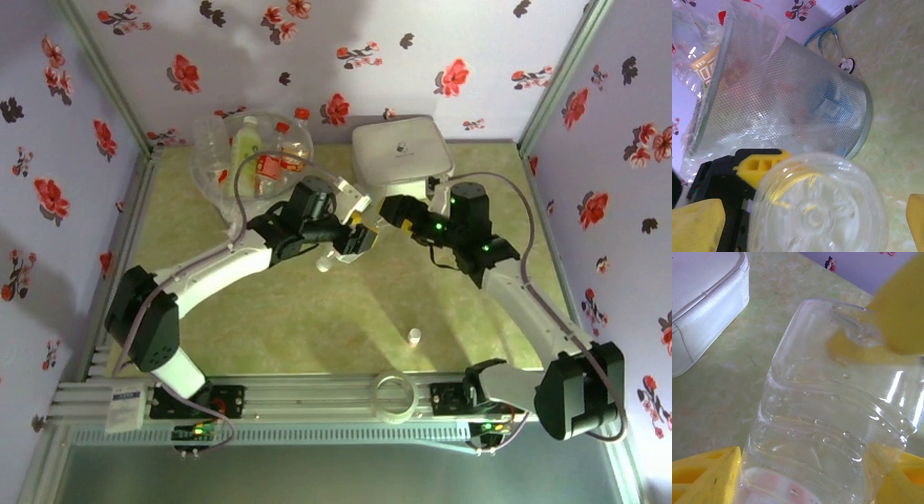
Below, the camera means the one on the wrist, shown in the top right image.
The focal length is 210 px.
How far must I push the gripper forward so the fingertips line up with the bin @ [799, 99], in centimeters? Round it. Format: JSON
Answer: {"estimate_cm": 22}
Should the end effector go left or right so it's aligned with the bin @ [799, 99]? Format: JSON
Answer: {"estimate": "left"}
